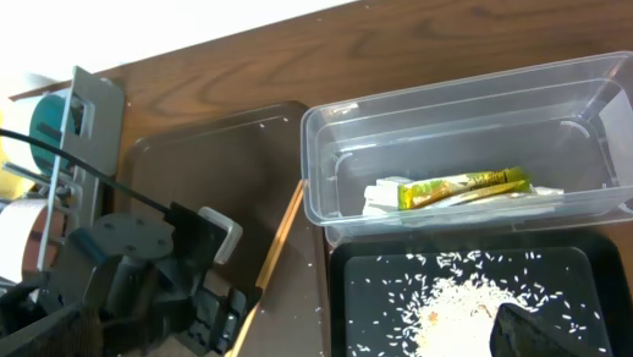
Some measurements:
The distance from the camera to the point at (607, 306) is 0.386 meters.
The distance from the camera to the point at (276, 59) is 0.600 meters.
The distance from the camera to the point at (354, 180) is 0.492 meters.
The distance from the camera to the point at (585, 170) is 0.438 meters.
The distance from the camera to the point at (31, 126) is 0.502 meters.
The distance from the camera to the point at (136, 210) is 0.561 meters.
